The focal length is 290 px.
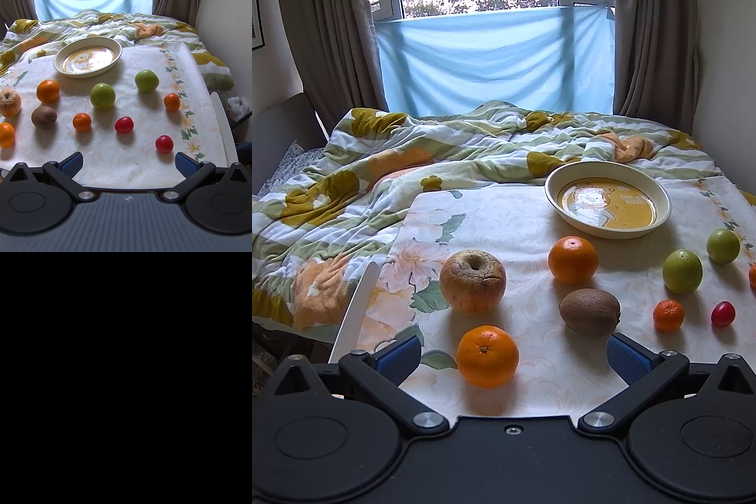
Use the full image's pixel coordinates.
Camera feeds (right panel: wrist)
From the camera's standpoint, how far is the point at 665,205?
388mm

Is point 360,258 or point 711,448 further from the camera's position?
point 360,258

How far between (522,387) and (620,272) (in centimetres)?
18.4

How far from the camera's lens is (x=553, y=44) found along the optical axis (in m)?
1.235

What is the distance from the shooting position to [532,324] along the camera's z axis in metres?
0.300

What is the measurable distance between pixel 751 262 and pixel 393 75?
176.4cm

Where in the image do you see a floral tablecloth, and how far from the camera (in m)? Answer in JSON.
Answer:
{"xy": [514, 232], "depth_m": 0.407}

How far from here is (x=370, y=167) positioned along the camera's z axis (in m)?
0.903

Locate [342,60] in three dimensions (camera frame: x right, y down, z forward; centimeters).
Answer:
(-83.7, -100.2, 107.2)

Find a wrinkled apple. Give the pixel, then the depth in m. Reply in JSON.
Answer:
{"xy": [473, 280], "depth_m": 0.274}

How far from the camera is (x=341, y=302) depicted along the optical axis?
610 mm

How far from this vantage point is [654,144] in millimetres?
964

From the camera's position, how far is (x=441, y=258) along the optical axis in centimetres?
38.2

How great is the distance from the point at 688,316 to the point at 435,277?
0.312 m

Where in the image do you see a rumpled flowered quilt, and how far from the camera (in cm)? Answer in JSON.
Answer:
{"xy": [358, 186], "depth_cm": 90.8}

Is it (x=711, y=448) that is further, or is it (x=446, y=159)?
(x=446, y=159)

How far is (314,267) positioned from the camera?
0.669 meters

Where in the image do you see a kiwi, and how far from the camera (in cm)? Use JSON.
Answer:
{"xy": [590, 311], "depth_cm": 26.1}

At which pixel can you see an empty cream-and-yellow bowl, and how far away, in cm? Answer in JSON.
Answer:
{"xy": [662, 193], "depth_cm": 40.4}

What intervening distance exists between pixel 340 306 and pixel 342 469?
682 millimetres

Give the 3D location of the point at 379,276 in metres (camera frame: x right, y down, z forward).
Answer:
(-0.165, 0.030, 0.357)

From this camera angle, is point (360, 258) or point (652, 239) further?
point (360, 258)
